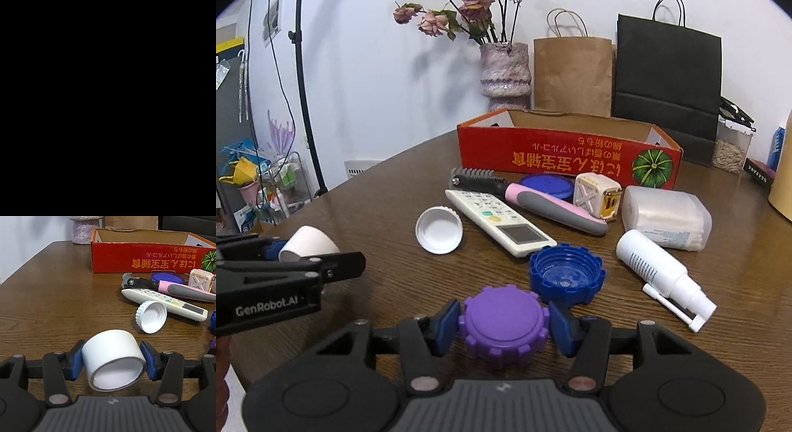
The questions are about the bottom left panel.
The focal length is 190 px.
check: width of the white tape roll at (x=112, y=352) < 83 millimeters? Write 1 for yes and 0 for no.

1

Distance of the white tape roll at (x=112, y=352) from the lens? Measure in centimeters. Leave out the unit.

11.4

